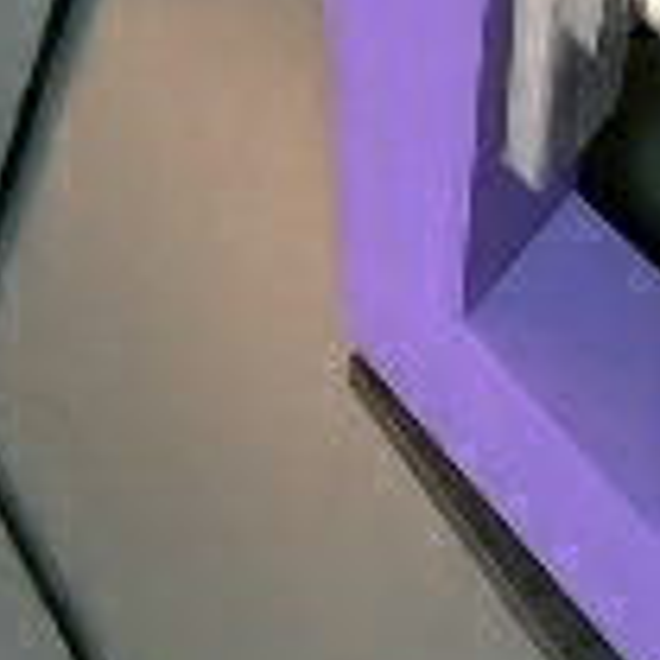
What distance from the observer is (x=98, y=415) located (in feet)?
1.035

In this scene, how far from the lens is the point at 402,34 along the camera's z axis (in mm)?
134

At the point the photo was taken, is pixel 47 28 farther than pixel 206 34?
Yes

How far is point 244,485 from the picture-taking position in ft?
0.911

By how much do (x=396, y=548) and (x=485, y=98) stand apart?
13.3cm

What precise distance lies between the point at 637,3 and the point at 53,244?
0.248 m

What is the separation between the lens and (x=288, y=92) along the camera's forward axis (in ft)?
0.841

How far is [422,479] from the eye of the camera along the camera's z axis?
19.5 cm

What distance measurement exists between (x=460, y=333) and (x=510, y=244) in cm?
1.4

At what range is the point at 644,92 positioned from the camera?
190 millimetres

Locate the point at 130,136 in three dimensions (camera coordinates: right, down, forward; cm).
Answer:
(-5.9, -4.3, 29.6)

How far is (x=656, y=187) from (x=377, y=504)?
95mm

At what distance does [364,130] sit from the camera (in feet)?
0.509

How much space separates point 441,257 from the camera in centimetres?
15.7

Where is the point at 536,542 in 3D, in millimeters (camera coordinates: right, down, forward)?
(38, 29, 180)

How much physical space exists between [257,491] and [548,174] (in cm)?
15.5

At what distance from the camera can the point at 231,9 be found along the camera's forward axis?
0.874 feet

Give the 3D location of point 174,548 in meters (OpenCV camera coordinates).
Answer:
(-0.045, 0.048, 0.298)

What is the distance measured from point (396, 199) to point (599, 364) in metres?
0.039
